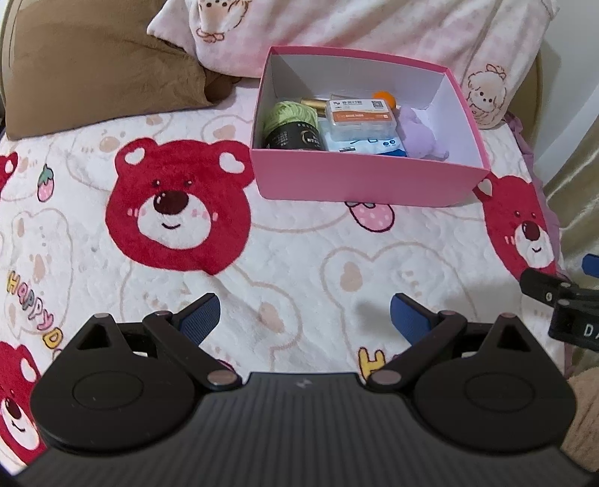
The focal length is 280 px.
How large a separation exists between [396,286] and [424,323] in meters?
0.23

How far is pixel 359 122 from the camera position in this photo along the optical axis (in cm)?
32.8

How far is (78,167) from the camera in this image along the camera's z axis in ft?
1.15

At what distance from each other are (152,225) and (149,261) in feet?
0.16

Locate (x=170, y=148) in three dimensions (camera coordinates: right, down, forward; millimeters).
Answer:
(-196, -127, 370)

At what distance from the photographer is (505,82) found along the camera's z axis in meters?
0.34

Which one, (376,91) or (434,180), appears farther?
(376,91)

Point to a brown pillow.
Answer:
(97, 75)

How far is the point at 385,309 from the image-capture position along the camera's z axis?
311 millimetres

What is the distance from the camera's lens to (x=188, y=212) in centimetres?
33.9

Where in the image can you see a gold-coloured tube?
(313, 103)

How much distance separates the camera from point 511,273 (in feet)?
1.08

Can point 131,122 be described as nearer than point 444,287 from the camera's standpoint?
No

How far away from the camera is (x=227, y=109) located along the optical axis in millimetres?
405

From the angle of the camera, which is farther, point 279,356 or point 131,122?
point 131,122

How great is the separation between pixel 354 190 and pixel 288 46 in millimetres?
224

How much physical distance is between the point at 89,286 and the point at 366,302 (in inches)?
14.04

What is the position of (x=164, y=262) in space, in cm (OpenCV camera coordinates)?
(-16.8, 3.4, 31.1)

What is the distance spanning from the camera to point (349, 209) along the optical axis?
14.15 inches
